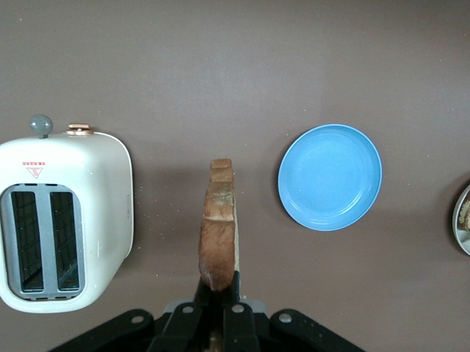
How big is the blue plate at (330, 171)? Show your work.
Real size ≈ 19.8 cm
Edges: (330, 125), (330, 230)
Size in pixels = 230 - 125 = 105 px
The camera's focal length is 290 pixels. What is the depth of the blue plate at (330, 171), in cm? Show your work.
Depth = focal length * real size / size in pixels = 290 * 19.8 / 105 = 54.7 cm
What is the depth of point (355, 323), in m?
0.612
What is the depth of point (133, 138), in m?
0.485
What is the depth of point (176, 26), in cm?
46.0
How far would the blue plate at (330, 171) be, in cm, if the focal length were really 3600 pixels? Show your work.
Depth = focal length * real size / size in pixels = 3600 * 19.8 / 105 = 678.9 cm
